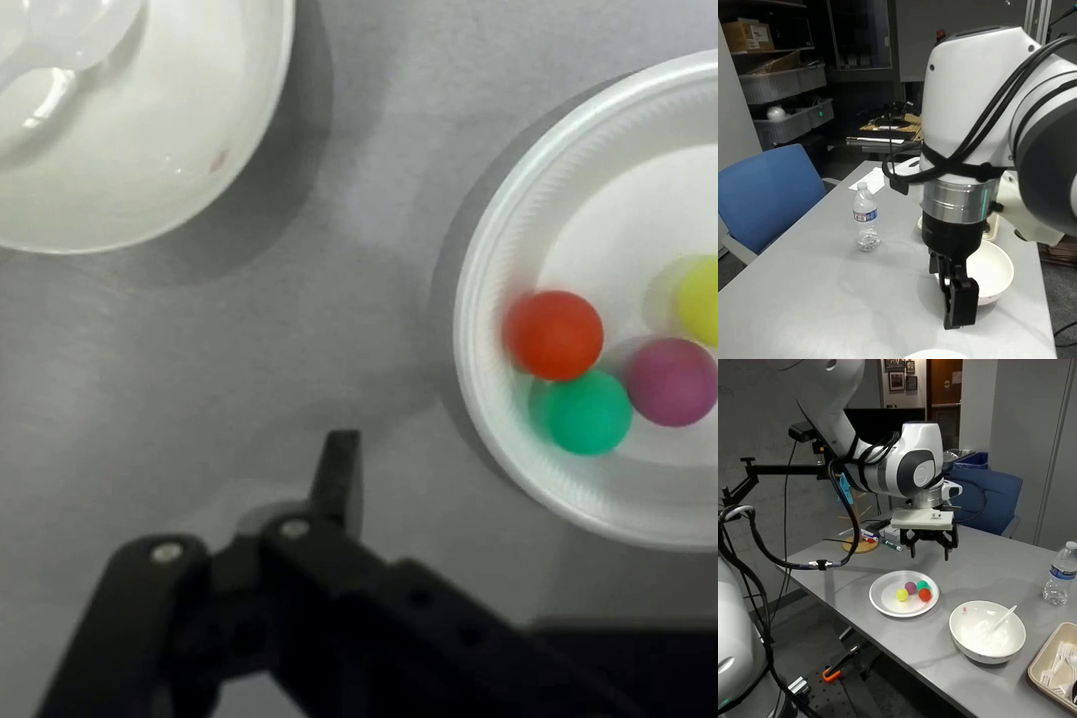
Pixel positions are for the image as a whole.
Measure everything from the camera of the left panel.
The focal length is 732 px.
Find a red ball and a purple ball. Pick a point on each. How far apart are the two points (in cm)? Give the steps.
Red ball: at (553, 335), depth ~ 29.8 cm
Purple ball: at (675, 382), depth ~ 30.8 cm
Offset across the image ~ 5.7 cm
Depth offset = 30.8 - 29.8 = 1.0 cm
Distance = sqrt(offset across the image**2 + depth offset**2) = sqrt(5.7**2 + 1.0**2) = 5.8 cm
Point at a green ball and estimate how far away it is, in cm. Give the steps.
Position in the image: (590, 412)
Opposite edges: (532, 427), (630, 404)
Apparent span = sqrt((630 - 532)**2 + (427 - 404)**2) = 101 px
Physical span ~ 4.6 cm
Depth = focal length * physical span / apparent span = 732 * 4.6 / 101 = 33.3 cm
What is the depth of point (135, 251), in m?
0.34
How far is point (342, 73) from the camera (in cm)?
30.4
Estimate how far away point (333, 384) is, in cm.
36.1
